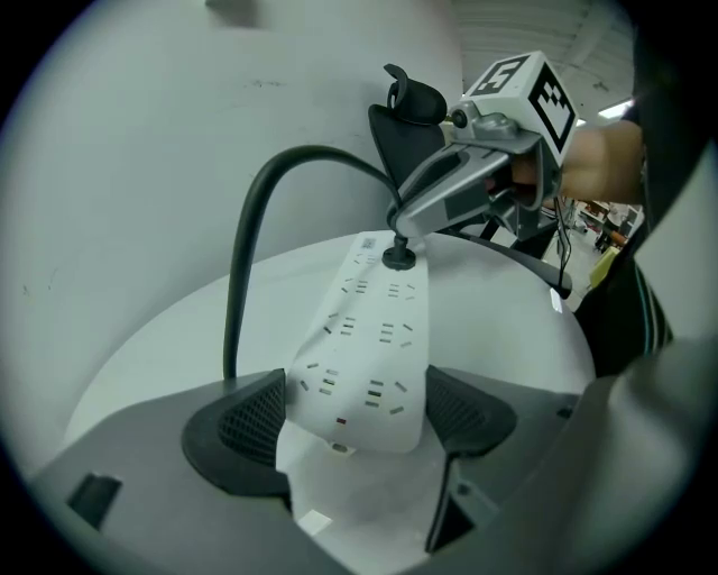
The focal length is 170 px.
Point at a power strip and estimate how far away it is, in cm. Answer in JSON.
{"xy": [355, 377], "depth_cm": 10.7}
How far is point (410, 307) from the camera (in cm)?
15.3
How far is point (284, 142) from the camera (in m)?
0.281
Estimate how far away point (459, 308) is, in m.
0.161
